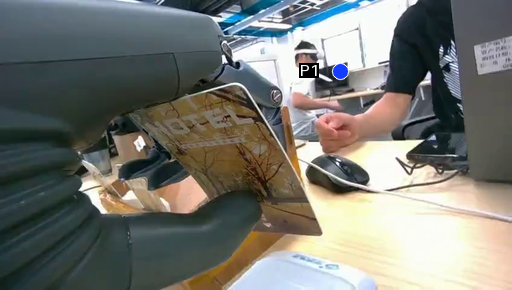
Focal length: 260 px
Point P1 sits 2.55m from the camera.
